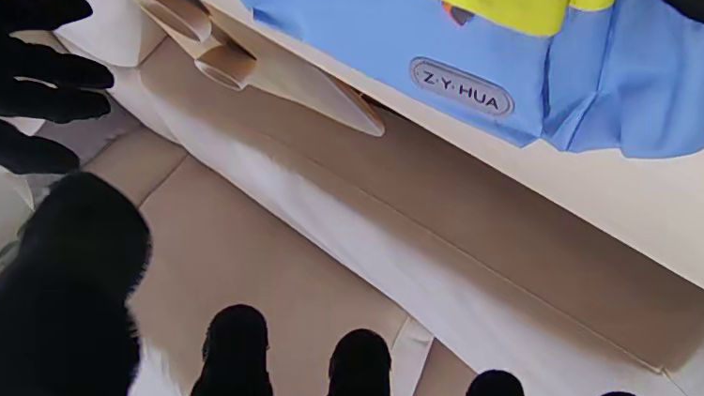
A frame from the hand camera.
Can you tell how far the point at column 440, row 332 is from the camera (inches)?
about 19.6in
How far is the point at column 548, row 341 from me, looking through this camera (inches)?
about 18.2in
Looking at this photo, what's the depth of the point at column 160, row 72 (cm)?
about 80.9cm
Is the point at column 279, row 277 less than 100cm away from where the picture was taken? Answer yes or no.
yes
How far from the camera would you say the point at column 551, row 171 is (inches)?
about 17.2in
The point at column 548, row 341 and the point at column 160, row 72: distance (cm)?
about 67.5cm
